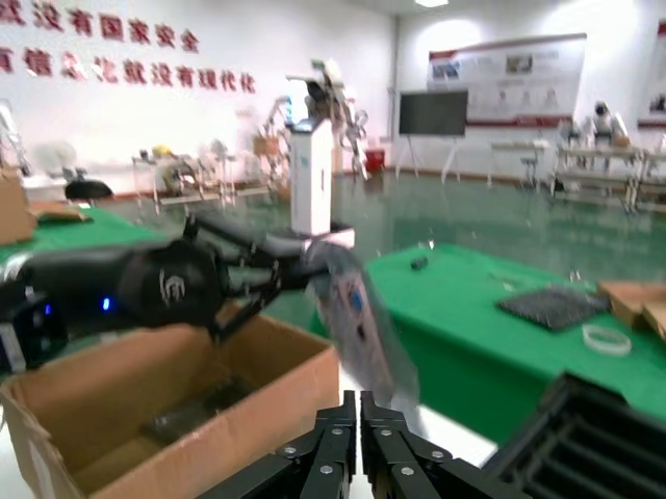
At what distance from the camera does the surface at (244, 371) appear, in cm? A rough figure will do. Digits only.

69

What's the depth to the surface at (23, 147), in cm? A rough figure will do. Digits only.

478

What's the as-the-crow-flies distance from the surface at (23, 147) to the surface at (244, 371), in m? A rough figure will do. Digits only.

5.61

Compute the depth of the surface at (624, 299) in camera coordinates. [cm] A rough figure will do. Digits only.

101

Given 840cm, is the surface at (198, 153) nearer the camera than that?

Yes.

